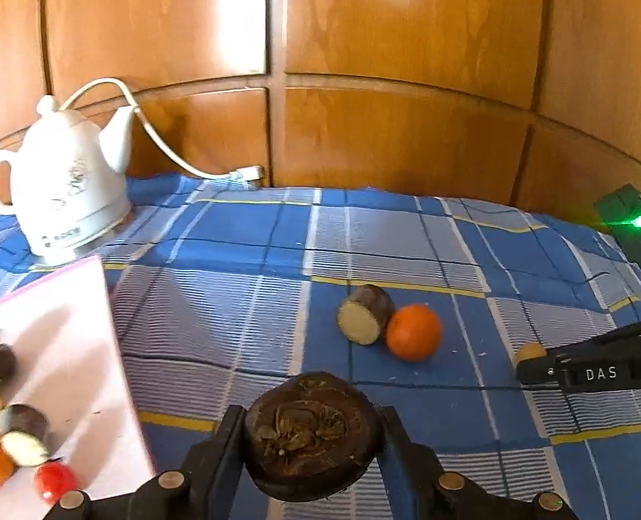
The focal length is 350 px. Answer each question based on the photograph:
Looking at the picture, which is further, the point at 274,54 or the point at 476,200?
the point at 476,200

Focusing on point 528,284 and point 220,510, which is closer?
point 220,510

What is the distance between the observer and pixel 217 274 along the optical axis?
11.80 inches

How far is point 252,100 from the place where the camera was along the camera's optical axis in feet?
1.454

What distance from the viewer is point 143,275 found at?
291 mm

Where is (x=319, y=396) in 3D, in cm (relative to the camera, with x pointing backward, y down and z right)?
(-10.1, 4.2, 0.0)

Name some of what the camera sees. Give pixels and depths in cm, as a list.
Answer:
- white ceramic kettle [60, 196]: 29.2 cm
- shallow pink rectangular tray [88, 325]: 23.3 cm
- blue checked tablecloth [424, 246]: 36.4 cm

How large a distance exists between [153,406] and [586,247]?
1.932ft

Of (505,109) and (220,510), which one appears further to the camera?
(505,109)

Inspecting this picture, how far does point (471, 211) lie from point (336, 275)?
26.0 centimetres

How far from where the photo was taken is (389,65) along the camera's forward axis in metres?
0.410

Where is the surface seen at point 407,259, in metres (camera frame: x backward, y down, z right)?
(-0.340, -0.002, 0.088)

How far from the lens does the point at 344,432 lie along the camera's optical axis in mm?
91

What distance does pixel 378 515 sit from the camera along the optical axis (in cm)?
13.6

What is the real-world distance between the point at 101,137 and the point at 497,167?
0.547 meters

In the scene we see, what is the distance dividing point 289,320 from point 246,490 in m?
0.135

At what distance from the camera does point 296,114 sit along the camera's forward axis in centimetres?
45.6

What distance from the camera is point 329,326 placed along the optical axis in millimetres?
256
